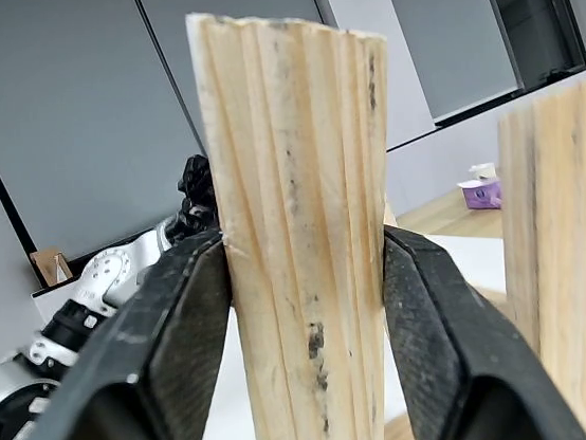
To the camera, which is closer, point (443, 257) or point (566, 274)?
point (443, 257)

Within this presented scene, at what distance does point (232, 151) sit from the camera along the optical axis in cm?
7.8

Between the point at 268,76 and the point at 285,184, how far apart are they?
25 millimetres

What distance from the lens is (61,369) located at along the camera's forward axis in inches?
11.55

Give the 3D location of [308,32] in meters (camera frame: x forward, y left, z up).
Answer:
(0.073, -0.003, 0.042)

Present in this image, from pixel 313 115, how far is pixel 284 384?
7.3cm

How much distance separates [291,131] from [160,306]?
0.155 ft

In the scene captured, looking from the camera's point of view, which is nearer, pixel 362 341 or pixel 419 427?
pixel 419 427

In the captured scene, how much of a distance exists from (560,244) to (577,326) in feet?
0.12

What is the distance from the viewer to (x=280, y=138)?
7.7 cm

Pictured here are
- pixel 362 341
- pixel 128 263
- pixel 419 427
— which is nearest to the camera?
pixel 419 427

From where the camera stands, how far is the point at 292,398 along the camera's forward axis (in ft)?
0.30

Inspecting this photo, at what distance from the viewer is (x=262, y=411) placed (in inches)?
3.66

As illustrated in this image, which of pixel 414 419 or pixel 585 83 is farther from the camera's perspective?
pixel 585 83

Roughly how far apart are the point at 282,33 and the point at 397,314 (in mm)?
69

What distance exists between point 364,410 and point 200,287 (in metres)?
0.07

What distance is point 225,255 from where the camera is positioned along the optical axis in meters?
0.09

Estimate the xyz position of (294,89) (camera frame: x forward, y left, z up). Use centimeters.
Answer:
(7.5, 0.0, 3.0)

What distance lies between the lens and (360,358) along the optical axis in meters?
0.09

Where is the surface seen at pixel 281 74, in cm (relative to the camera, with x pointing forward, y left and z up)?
(7.4, 0.2, 3.3)

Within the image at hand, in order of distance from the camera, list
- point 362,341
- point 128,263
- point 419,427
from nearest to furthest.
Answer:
1. point 419,427
2. point 362,341
3. point 128,263

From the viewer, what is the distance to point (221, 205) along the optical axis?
8.1cm

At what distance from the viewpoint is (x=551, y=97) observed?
0.10 m
